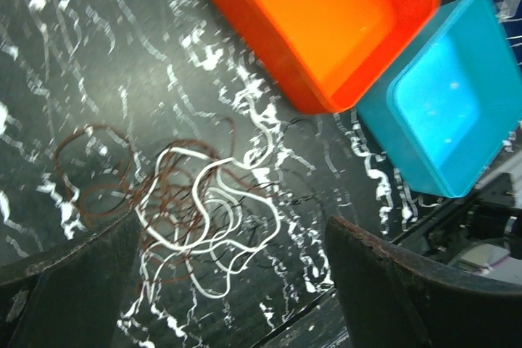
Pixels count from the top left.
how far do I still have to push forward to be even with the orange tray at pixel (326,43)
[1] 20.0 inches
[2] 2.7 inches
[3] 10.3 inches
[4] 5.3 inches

[3] 10.3 inches

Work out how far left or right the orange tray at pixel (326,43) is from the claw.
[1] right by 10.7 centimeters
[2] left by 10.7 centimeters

[1] right by 10.7 centimeters

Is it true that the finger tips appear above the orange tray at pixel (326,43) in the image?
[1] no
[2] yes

[1] no

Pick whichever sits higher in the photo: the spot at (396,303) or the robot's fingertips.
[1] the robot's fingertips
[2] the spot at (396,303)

[1] the robot's fingertips

